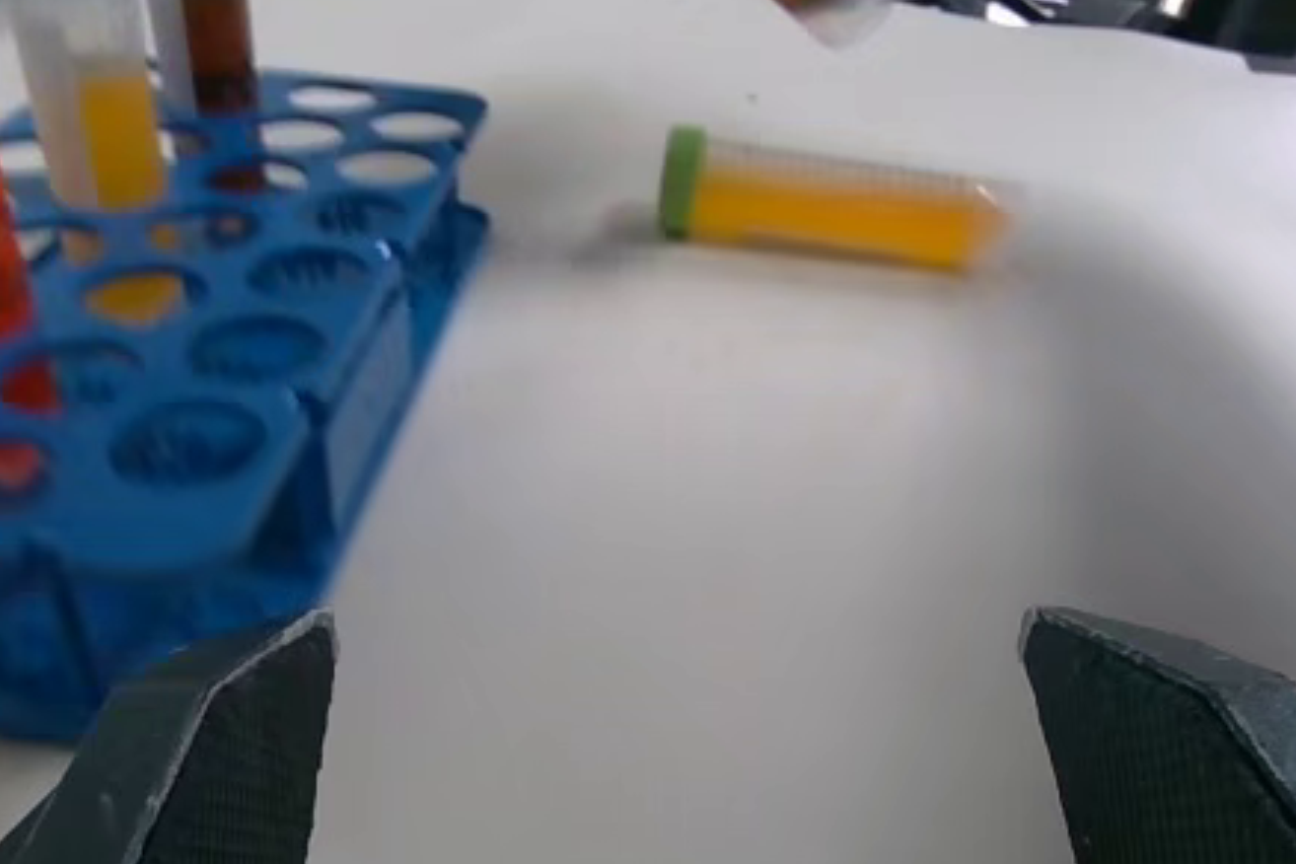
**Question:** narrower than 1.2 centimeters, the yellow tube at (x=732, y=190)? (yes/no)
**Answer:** No.

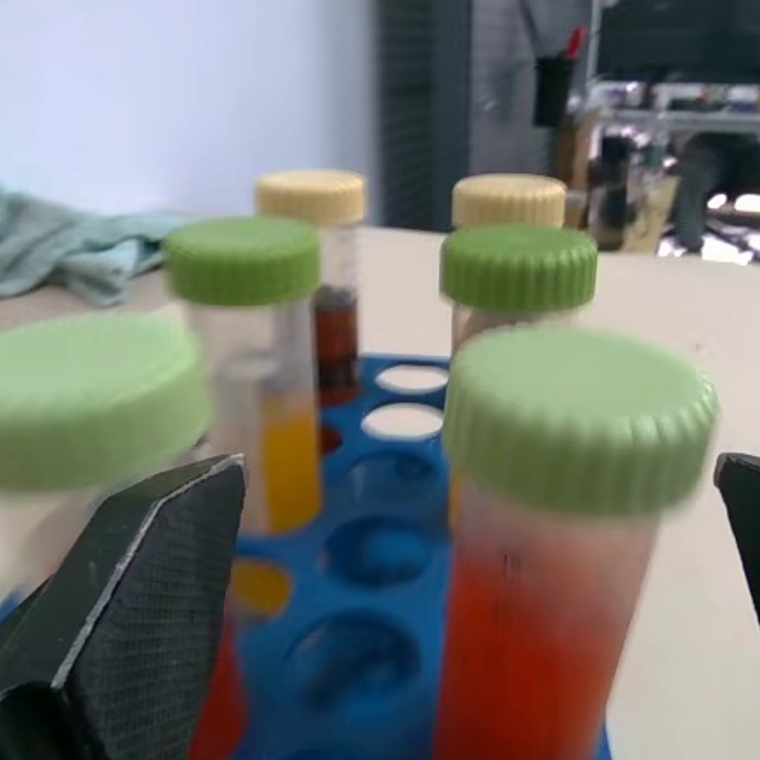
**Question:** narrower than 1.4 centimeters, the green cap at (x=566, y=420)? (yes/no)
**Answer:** No.

